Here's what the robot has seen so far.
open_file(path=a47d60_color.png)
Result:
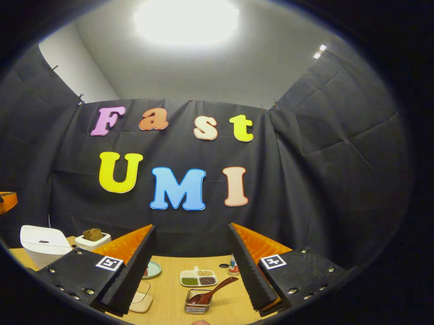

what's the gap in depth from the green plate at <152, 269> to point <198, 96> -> about 83.6 in
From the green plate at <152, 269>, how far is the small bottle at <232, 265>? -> about 14.7 in
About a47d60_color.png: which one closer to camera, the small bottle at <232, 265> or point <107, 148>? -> the small bottle at <232, 265>
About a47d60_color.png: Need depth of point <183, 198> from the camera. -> about 34.6 in
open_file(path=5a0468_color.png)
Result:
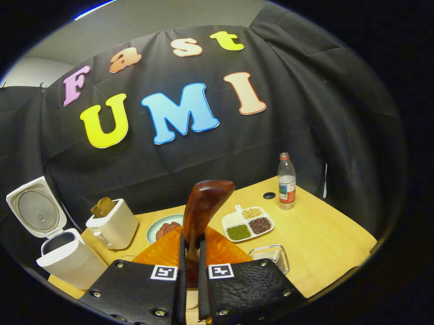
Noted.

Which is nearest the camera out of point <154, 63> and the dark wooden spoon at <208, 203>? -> the dark wooden spoon at <208, 203>
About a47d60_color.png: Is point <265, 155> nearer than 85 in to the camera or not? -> yes
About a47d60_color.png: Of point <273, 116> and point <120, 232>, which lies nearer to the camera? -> point <120, 232>
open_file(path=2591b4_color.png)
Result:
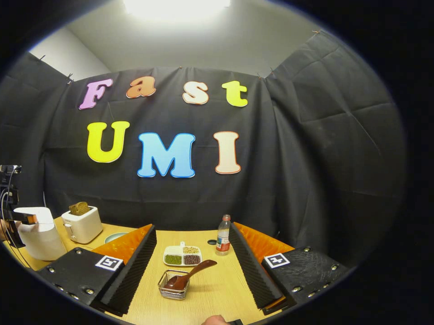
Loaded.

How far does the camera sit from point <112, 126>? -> about 29.5 in
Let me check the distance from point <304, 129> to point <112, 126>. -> about 47.6 in
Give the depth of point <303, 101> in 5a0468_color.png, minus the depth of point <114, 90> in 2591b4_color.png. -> -4.7 in
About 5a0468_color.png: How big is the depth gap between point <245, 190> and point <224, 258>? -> about 23.4 in
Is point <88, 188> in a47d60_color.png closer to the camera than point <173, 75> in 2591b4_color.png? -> yes
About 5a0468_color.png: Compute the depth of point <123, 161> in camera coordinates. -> about 26.1 in
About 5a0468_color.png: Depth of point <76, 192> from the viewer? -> about 24.2 in
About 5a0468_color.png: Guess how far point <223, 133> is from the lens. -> about 28.7 in
